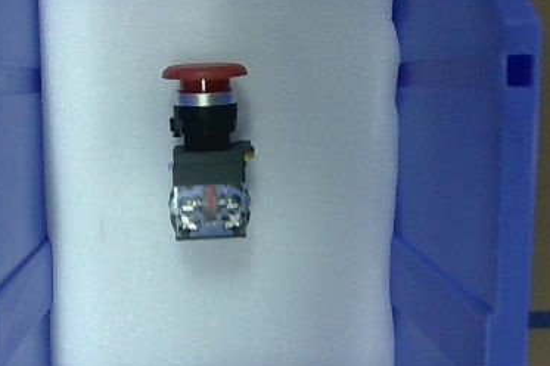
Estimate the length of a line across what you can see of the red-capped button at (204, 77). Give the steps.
Physical size: about 3.5 cm
Opposite edges: (165, 79), (241, 76)
Apparent size = sqrt((241 - 165)^2 + (79 - 76)^2) = 76 px
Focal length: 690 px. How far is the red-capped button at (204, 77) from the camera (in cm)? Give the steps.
Distance = focal length * physical size / apparent size = 690 * 3.5 / 76 = 31.8 cm
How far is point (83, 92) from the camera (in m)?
0.33
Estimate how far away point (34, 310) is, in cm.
31.9
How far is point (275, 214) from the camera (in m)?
0.34
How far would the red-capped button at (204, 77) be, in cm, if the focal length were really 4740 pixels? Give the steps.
Distance = focal length * physical size / apparent size = 4740 * 3.5 / 76 = 218.3 cm
